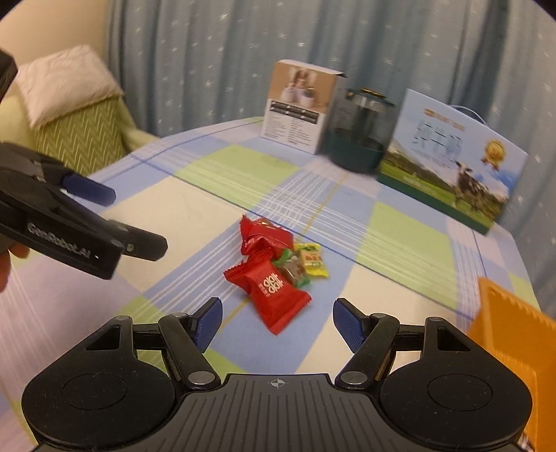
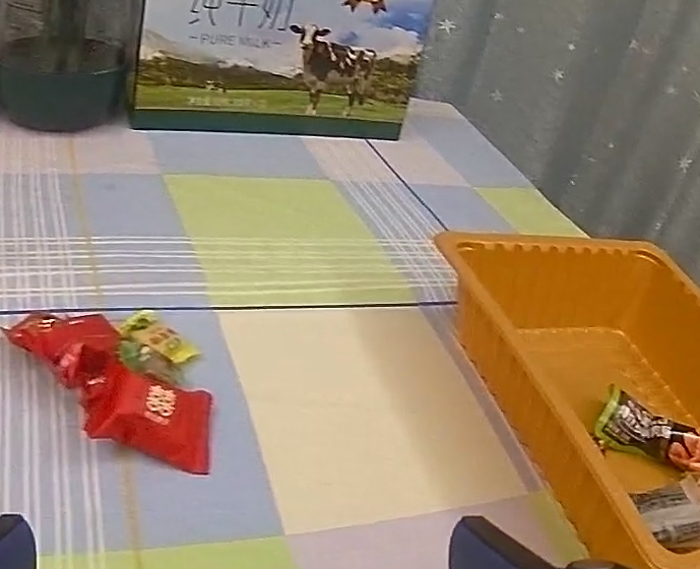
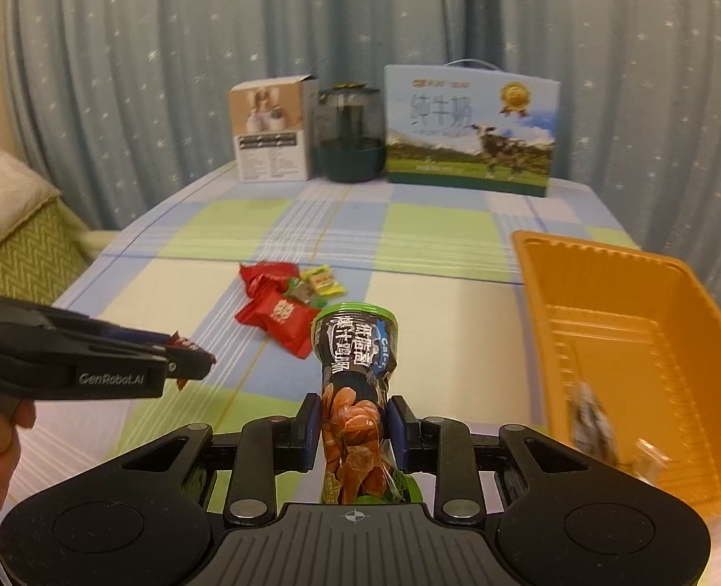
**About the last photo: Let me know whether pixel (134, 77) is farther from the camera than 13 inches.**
yes

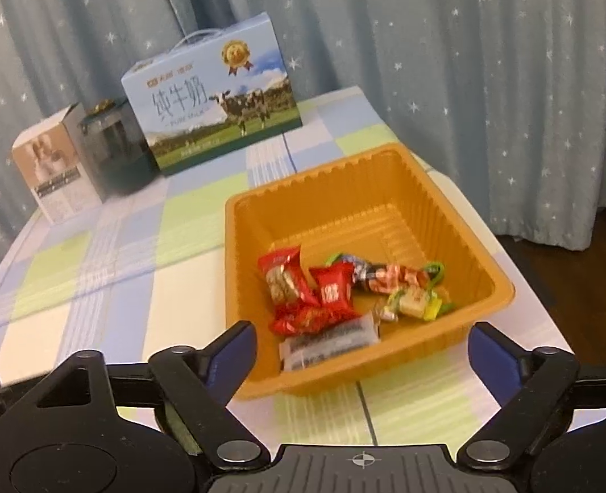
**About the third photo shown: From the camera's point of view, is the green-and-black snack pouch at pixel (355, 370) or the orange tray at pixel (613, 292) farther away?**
the orange tray

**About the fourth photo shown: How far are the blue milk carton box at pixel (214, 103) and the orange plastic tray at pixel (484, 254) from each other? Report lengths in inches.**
21.6 inches

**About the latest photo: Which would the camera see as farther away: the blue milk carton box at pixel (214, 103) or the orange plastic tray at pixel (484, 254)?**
the blue milk carton box

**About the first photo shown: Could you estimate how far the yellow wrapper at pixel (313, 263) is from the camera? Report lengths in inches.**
10.4 inches

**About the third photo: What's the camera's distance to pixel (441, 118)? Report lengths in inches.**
20.3 inches

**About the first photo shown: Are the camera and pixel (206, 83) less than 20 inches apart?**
no

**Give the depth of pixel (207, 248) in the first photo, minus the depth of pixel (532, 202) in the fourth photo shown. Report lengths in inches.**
-37.1 inches

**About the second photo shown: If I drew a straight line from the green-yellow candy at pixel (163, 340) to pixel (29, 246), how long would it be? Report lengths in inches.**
5.4 inches

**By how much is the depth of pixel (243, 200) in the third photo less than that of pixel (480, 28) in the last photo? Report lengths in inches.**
13.3 inches

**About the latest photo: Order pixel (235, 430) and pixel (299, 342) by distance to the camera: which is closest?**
pixel (235, 430)

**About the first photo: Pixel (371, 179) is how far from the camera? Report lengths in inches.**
19.3 inches

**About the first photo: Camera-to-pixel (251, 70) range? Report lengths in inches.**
28.0 inches

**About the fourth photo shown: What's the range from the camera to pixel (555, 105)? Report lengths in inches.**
38.1 inches

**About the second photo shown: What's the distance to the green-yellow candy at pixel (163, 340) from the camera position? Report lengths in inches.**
16.7 inches

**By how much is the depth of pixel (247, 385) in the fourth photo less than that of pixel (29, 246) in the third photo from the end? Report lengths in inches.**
7.5 inches

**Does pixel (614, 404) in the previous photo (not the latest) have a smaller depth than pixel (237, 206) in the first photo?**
yes

